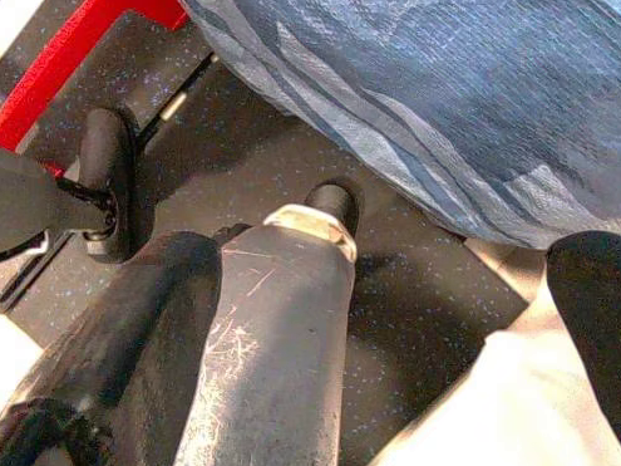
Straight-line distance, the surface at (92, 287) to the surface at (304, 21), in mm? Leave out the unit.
583

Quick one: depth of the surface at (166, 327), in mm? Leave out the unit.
70

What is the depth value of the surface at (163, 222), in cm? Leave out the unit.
65.8

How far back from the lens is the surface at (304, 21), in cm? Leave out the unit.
20.2

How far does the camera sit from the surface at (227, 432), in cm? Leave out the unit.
11.2

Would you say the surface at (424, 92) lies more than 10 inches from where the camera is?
No

